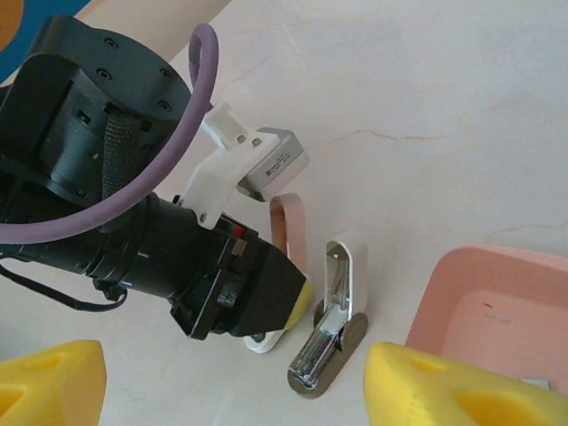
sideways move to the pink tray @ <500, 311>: 16 centimetres to the right
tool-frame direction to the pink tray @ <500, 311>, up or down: down
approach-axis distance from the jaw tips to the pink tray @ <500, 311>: 13 centimetres
